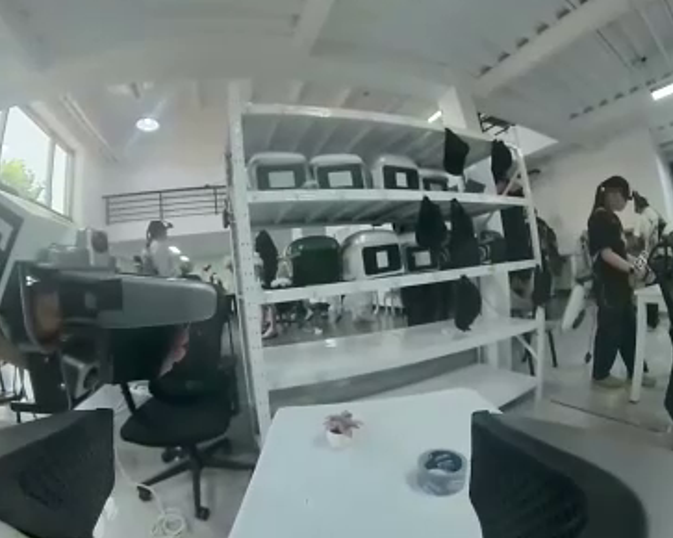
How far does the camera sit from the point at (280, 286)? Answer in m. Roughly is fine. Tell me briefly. 1.1 m or so.
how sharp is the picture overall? a bit soft and blurry
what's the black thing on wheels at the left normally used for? it's an office chair, used for sitting on at a desk.
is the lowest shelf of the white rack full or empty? the lowest shelf looks empty.
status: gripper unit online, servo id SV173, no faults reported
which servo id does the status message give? SV173
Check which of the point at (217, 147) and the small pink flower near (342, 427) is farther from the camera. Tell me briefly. I'd go with the point at (217, 147).
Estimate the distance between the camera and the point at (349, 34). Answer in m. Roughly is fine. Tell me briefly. It's roughly 1.8 m from the lens.
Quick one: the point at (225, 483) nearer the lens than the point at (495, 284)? yes
